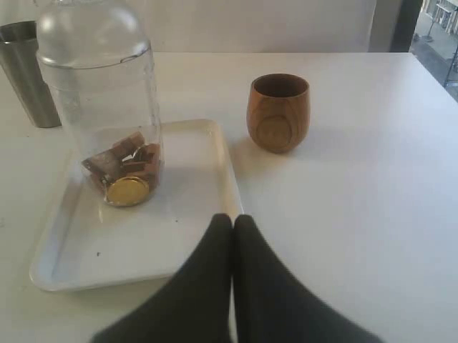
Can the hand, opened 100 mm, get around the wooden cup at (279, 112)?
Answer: yes
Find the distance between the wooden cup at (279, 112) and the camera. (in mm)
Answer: 411
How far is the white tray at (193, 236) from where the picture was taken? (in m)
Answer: 0.34
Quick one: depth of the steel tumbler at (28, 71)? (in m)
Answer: 0.46
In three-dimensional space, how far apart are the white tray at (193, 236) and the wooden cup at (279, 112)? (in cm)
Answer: 17
